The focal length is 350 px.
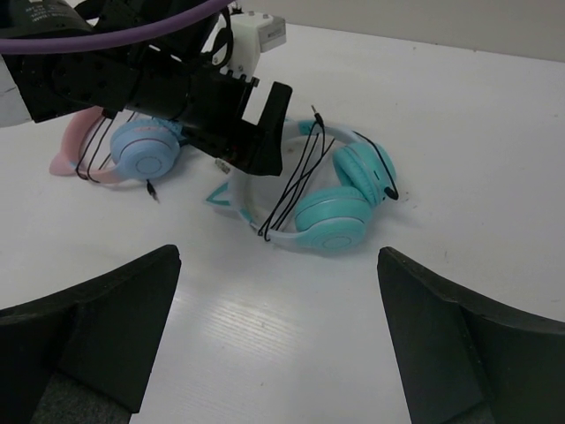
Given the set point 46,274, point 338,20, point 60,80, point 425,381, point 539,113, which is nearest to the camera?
point 425,381

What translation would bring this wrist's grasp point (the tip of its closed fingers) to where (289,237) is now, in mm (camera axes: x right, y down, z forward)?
(4, 13, 253)

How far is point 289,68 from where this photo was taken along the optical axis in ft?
1.868

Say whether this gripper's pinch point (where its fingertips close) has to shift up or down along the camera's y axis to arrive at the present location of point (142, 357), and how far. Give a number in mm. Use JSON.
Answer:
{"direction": "down", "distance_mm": 30}

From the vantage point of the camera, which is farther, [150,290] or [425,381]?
[150,290]

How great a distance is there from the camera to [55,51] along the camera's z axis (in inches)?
7.97

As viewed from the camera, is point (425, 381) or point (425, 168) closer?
point (425, 381)

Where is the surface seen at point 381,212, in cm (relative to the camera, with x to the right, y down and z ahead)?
(11.8, 0.4, 44.8)

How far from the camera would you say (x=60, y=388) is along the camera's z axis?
0.074 m

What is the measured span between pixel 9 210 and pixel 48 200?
6.0 cm

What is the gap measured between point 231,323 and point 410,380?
32.5cm

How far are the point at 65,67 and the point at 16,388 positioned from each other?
0.706 feet

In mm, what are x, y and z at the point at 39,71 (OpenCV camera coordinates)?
(-155, -85, 211)

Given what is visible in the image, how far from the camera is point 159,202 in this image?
48.5cm

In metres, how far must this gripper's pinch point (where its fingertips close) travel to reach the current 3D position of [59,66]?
0.187

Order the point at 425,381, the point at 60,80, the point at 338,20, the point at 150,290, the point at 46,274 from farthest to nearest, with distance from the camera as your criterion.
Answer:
the point at 338,20
the point at 46,274
the point at 60,80
the point at 150,290
the point at 425,381

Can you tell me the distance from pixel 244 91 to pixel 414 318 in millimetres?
290

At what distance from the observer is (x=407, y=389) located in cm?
11.2

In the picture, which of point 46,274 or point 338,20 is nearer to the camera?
point 46,274

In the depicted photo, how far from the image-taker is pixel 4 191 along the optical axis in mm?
519

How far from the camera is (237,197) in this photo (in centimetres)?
44.9

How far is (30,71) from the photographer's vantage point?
0.681ft

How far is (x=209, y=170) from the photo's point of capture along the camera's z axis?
0.500m

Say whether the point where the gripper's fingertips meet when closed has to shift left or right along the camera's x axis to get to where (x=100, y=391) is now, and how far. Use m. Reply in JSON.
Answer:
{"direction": "left", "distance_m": 0.044}

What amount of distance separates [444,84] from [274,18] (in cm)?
31.2

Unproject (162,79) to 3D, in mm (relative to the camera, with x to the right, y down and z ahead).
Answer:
(-100, -102, 270)

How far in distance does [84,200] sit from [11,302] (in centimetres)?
15.7
